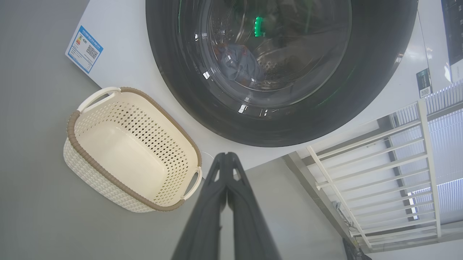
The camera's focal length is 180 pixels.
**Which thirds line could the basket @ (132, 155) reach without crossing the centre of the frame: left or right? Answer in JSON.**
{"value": "left"}

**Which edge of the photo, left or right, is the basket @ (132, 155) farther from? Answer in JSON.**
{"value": "right"}

